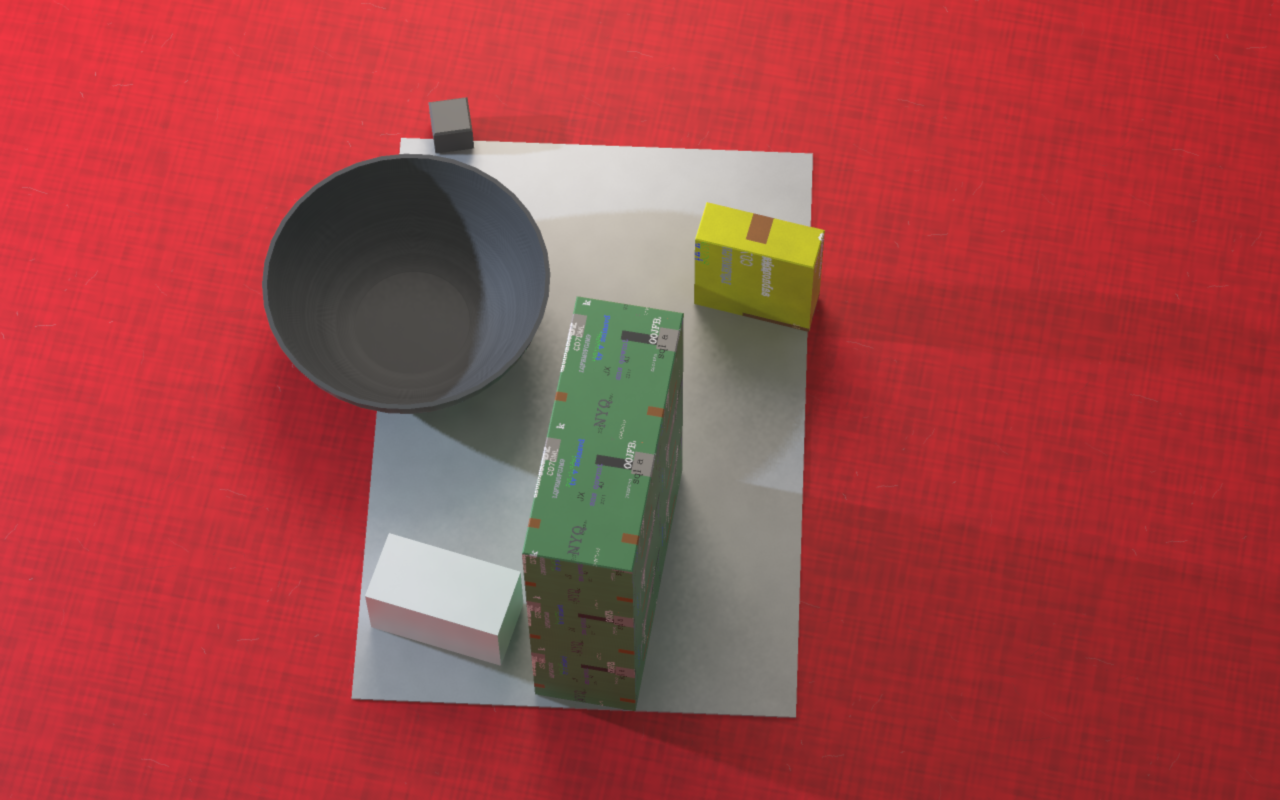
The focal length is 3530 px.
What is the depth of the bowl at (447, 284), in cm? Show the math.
Real size ≈ 17.7 cm
Opposite edges: (262, 284), (549, 284)
Size in the image = 549 - 262 = 287 px
Distance from the camera = focal length · real size / size in the image = 3530 · 17.7 / 287 = 217.7 cm
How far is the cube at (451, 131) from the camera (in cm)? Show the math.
Real size ≈ 3.2 cm
Opposite edges: (448, 100), (454, 150)
Size in the image = √((454 - 448)² + (150 - 100)²) = 50 px
Distance from the camera = focal length · real size / size in the image = 3530 · 3.2 / 50 = 225.9 cm
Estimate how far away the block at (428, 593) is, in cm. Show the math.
Real size ≈ 8.9 cm
Opposite edges: (372, 577), (516, 620)
Size in the image = √((516 - 372)² + (620 - 577)²) = 150 px
Distance from the camera = focal length · real size / size in the image = 3530 · 8.9 / 150 = 209.4 cm
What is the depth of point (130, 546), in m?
2.158
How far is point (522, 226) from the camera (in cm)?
219.4
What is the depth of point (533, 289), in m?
2.188
